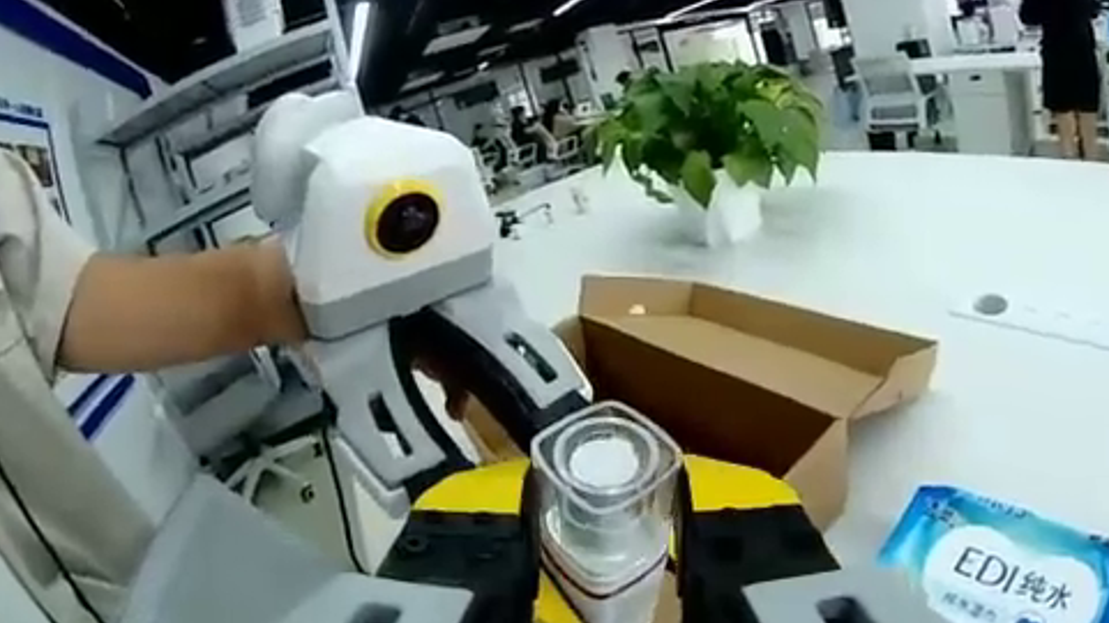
The distance of the box at (759, 384) from the potted plant at (704, 132) is about 18.0in.
The potted plant at (704, 132) measures 9.6in across.
In this image, the depth of the box at (759, 384) is roughly 11.3in.
